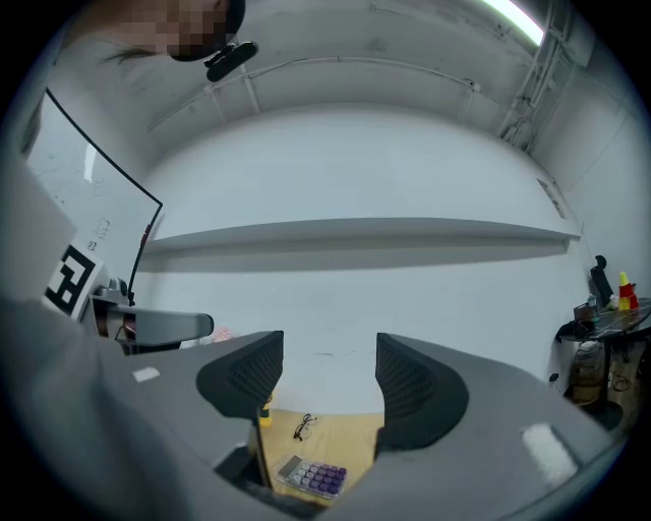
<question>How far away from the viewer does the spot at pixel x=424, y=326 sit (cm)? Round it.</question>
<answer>53</answer>
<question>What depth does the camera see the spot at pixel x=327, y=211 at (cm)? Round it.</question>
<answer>58</answer>
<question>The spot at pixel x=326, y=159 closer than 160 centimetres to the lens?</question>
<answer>Yes</answer>
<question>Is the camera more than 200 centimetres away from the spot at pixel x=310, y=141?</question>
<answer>No</answer>
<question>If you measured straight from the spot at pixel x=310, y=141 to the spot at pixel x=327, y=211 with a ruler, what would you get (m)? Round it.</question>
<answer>0.60</answer>
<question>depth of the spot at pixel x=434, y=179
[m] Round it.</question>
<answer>0.64</answer>
